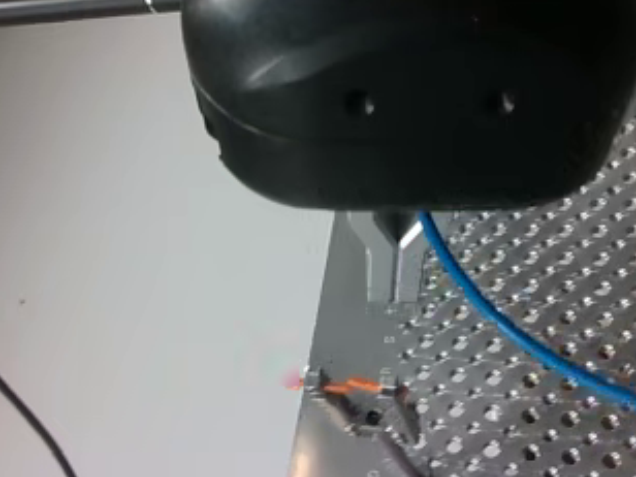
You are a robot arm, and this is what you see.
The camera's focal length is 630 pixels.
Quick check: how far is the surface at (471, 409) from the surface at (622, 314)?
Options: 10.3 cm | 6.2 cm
10.3 cm
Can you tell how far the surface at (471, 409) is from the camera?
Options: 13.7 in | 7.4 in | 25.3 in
13.7 in
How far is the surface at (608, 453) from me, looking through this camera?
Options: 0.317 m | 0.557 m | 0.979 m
0.317 m
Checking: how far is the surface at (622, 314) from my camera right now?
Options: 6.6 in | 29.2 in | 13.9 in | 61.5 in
13.9 in
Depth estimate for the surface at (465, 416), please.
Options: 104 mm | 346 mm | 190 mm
346 mm
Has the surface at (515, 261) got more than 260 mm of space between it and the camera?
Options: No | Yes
Yes
